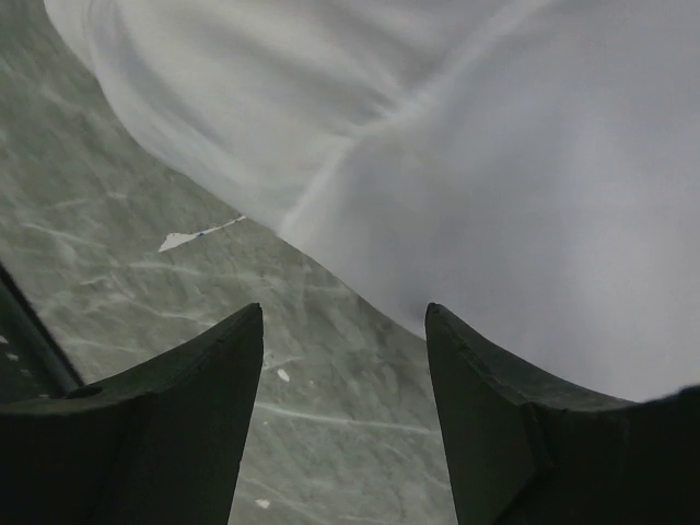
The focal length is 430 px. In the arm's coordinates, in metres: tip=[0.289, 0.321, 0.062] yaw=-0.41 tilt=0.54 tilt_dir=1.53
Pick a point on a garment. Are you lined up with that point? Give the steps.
Garment: pixel (487, 159)
Where the gripper would land: (363, 276)
Offset right in the picture ≈ 0.044 m
Offset up in the picture ≈ 0.049 m
Picture right, in the arm's axes = (cos(yaw), sin(yaw)) = (cos(-0.41), sin(-0.41)) = (0.917, -0.399)
Picture up, in the arm's axes = (-sin(yaw), cos(yaw)) = (0.399, 0.917)
Move = offset right × picture right + offset up × picture up = 0.044 × (0.917, -0.399) + 0.049 × (0.399, 0.917) = (0.060, 0.027) m
Goal = tip + move = (0.289, 0.321) + (0.060, 0.027) = (0.349, 0.348) m
Length of the move = √(0.060² + 0.027²) = 0.066 m
Lined up (within 0.02 m)? 0.066 ≥ 0.02, so no
